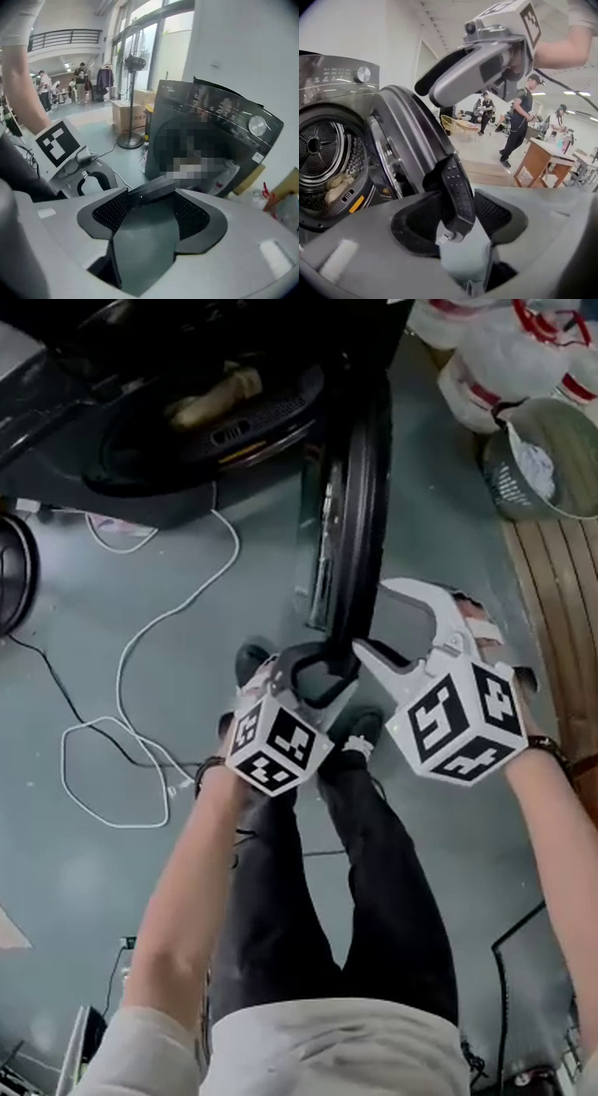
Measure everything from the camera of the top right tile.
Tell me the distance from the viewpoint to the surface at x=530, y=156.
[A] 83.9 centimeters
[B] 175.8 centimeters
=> [A]
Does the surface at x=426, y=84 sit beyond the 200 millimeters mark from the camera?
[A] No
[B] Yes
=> [A]
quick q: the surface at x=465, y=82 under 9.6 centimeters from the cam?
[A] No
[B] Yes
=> [B]
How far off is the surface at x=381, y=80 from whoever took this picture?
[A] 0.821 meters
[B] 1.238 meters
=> [A]
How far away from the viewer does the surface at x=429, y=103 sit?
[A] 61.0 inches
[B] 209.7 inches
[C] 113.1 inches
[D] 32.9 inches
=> [C]
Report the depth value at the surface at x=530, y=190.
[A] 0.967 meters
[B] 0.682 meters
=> [B]
